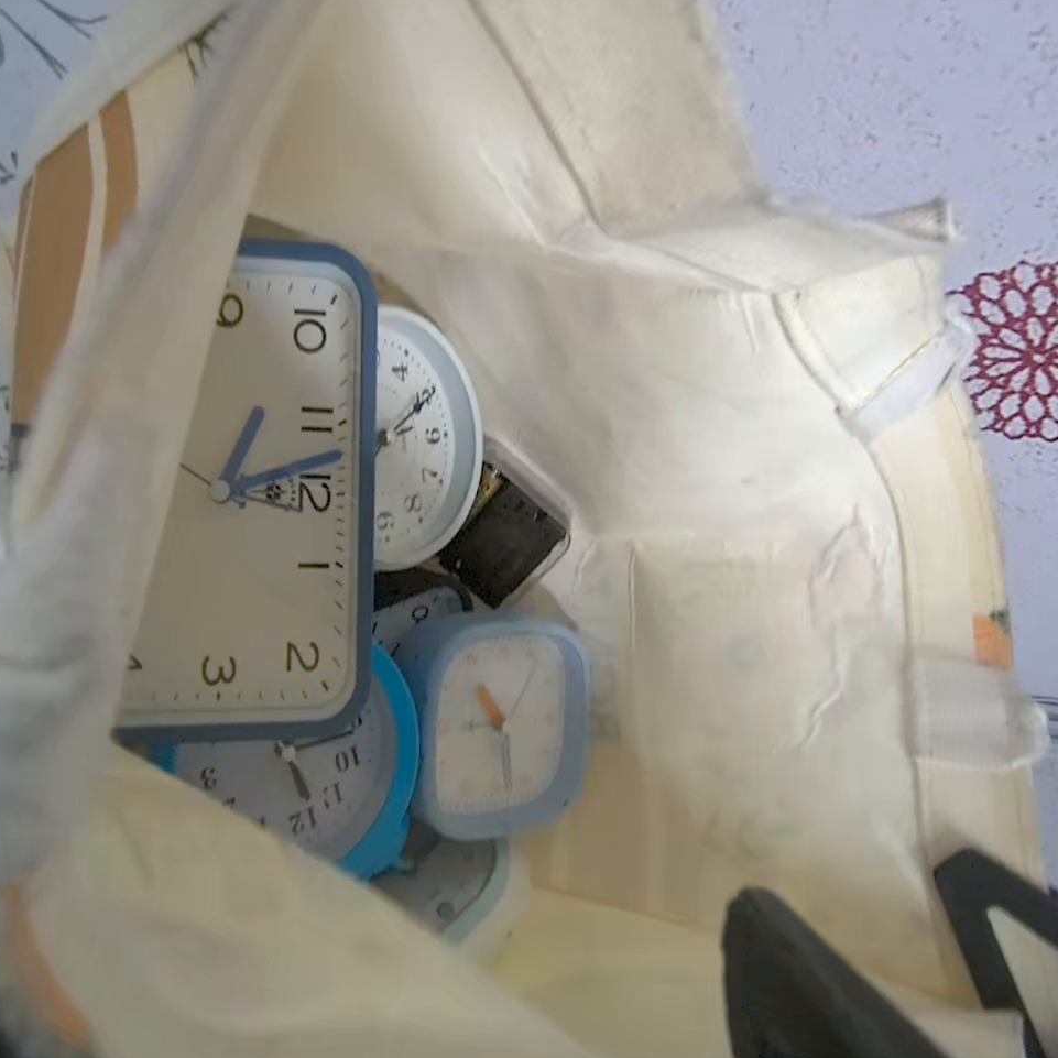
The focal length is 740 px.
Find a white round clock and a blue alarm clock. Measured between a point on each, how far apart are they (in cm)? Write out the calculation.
White round clock: at (428, 425), depth ≈ 27.1 cm
Blue alarm clock: at (502, 677), depth ≈ 29.8 cm
Difference in the image plane ≈ 9.7 cm
Depth difference = 29.8 − 27.1 = 2.7 cm
Total distance = √(difference in the image plane² + depth difference²) = √(9.7² + 2.7²) = 10.1 cm
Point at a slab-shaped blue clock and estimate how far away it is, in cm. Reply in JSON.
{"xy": [260, 453], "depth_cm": 20.8}
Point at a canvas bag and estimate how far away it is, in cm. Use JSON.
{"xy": [502, 72], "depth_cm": 16.6}
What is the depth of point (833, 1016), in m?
0.071
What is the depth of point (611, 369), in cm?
28.5
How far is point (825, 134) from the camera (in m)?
0.559
